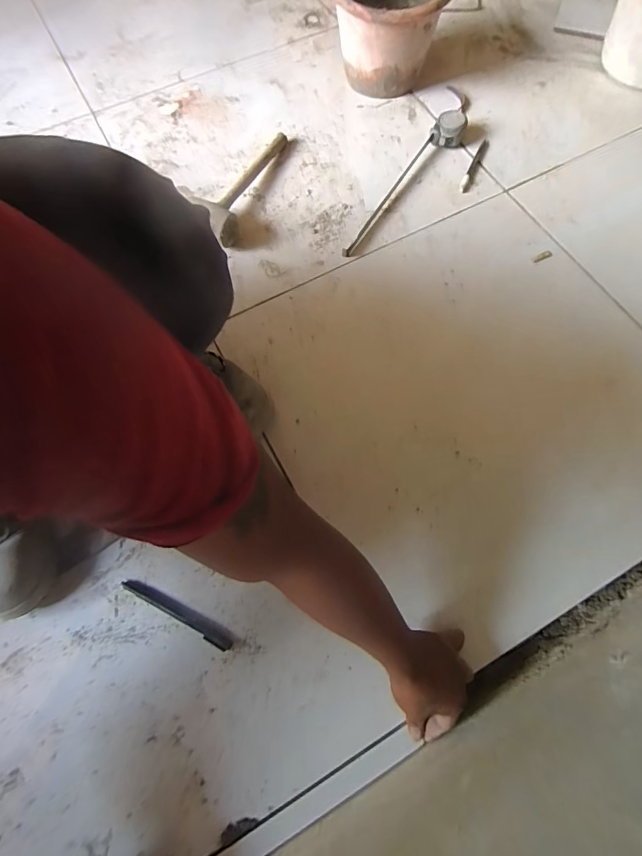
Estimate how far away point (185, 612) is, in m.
0.487
